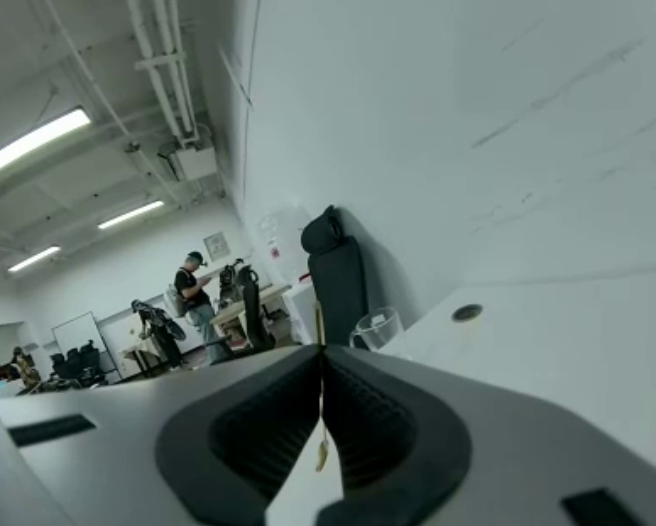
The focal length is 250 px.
Can you tell if pixel (x=229, y=93) is closer to the camera than pixel (x=399, y=136)?
no

Can you measure pixel (x=284, y=146) to pixel (x=399, y=136) in mm? Leave out the unit.
914

How much distance separates the camera from pixel (x=281, y=259) in mm? Leave out the unit.
1514

what is distance of pixel (x=426, y=127) to the camera
In mm, please. Leave out the unit.
510

For this image, is the camera closer to pixel (x=284, y=146) or not, when compared with pixel (x=366, y=247)?
no

